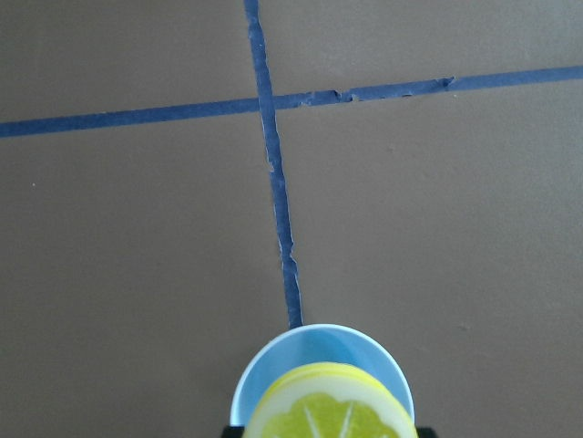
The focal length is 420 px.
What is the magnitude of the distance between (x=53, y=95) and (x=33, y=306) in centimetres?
13.3

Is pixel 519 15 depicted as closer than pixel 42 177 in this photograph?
No

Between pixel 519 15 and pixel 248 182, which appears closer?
pixel 248 182

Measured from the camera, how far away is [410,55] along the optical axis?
29.7 cm

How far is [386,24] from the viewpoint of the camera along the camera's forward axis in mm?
299

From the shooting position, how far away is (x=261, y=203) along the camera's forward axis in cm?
27.2

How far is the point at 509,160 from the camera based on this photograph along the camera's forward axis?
29.1cm

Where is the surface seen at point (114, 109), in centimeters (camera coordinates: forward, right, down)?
(27.3, -11.5, -7.0)

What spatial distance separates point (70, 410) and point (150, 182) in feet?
0.466

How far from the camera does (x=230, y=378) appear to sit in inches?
10.01

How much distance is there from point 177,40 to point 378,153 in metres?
0.155

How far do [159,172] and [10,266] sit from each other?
0.344ft

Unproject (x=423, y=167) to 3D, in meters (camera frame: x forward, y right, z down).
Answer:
(0.285, 0.088, -0.034)

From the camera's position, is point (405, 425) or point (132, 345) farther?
point (132, 345)

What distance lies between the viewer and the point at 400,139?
0.286m

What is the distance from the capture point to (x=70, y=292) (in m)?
0.254

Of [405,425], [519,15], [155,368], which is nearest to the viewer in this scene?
[405,425]

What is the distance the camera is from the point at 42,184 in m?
0.262

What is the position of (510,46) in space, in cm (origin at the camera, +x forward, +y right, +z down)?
(30.5, 15.8, -12.4)

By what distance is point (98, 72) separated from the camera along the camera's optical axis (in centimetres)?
27.6

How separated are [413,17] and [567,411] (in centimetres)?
28.4

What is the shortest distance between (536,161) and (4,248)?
0.352m

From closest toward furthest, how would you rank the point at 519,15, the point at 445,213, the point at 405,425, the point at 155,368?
1. the point at 405,425
2. the point at 155,368
3. the point at 445,213
4. the point at 519,15
